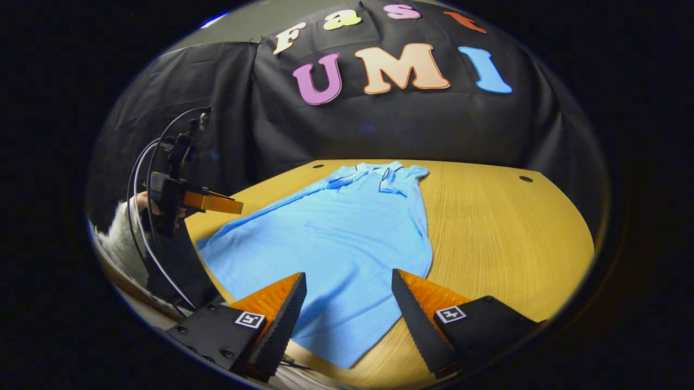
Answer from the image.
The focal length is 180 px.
Prompt: depth of the point at (354, 131)
(Unit: mm)
Response: 743mm.

Prompt: Looking at this photo, what's the depth of the point at (480, 130)? (Unit: mm)
Response: 484mm.

Prompt: Which is nearer in depth, the point at (260, 188) or the point at (388, 275)?
Response: The point at (388, 275).

Prompt: closer to camera: the point at (419, 292) or the point at (315, 104)?
Response: The point at (419, 292).

Prompt: Work out how far the point at (460, 244) is from the camera's viewpoint. (Unit: mm)
Response: 211mm.

Prompt: Distance from the point at (388, 275) to the point at (315, 104)? (Unit: mm)
Response: 853mm.

